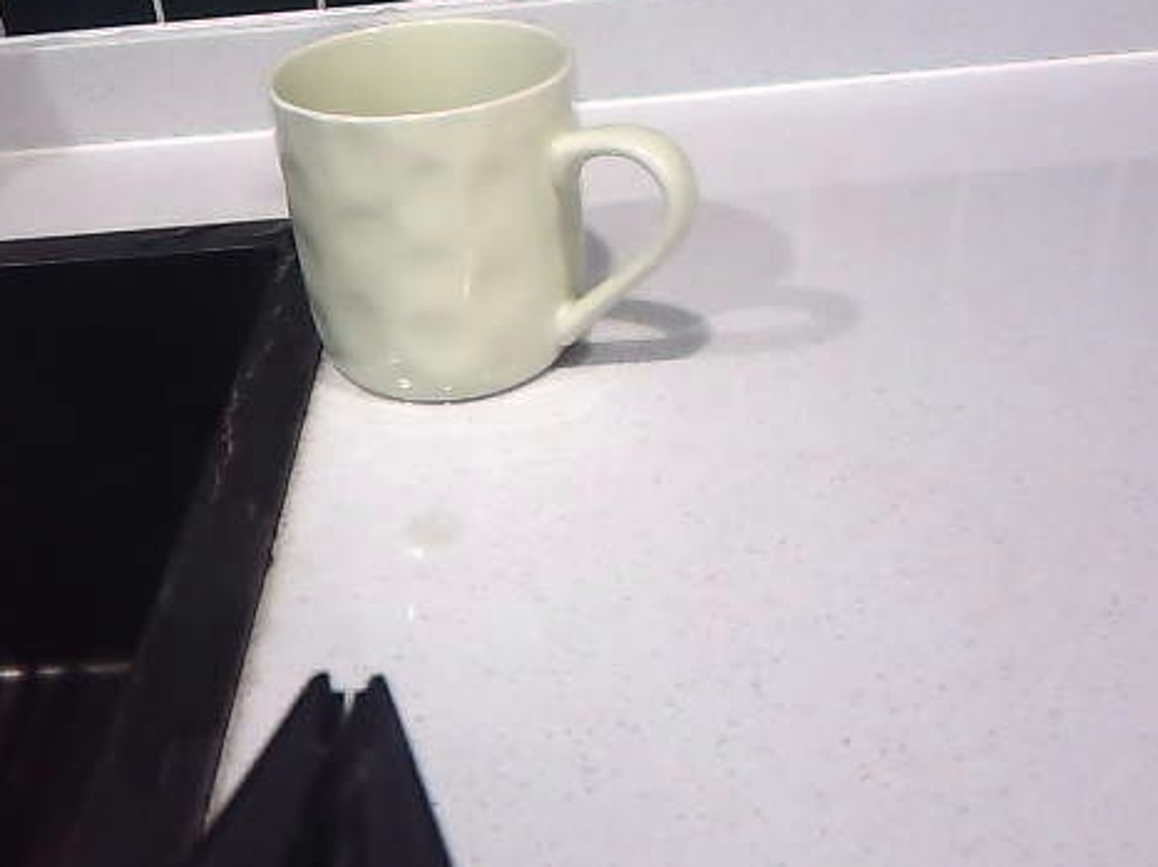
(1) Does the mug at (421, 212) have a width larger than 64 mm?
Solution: yep
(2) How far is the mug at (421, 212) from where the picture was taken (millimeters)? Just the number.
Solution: 297
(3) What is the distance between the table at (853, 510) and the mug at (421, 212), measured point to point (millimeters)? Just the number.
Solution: 131
